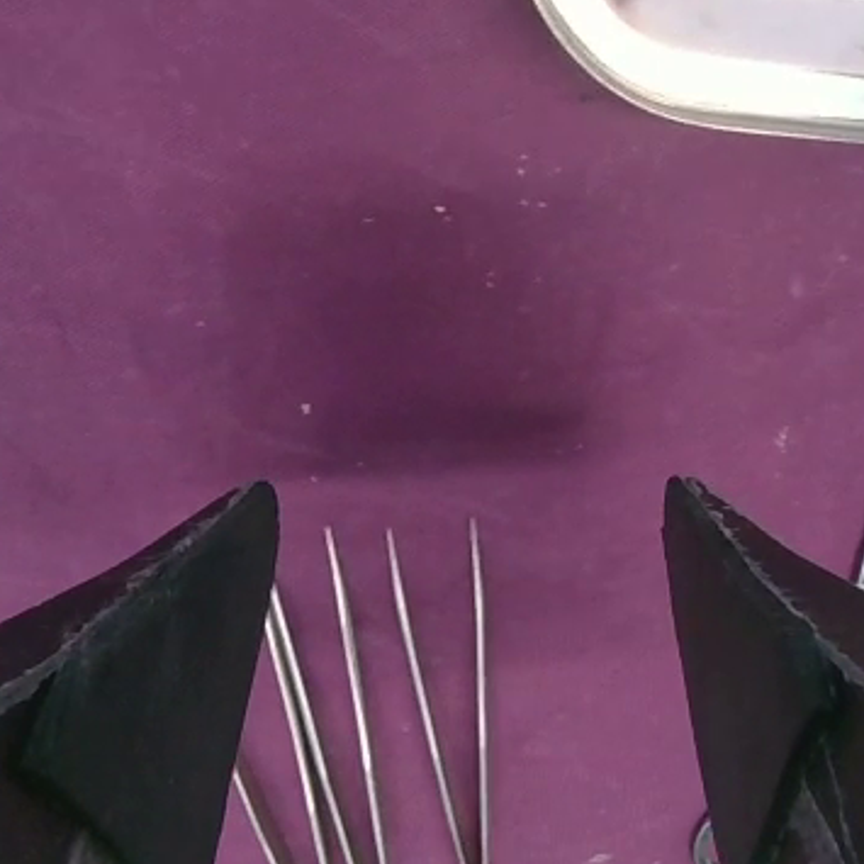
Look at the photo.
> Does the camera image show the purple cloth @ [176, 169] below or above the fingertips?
The purple cloth @ [176, 169] appears above the fingertips in the camera image.
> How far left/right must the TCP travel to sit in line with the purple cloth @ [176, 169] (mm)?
For the purple cloth @ [176, 169]: 47 millimeters left.
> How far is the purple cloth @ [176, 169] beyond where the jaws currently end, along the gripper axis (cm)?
4.0 centimeters forward.
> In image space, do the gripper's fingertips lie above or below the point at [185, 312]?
The gripper's fingertips appear below the point at [185, 312] in the photo.
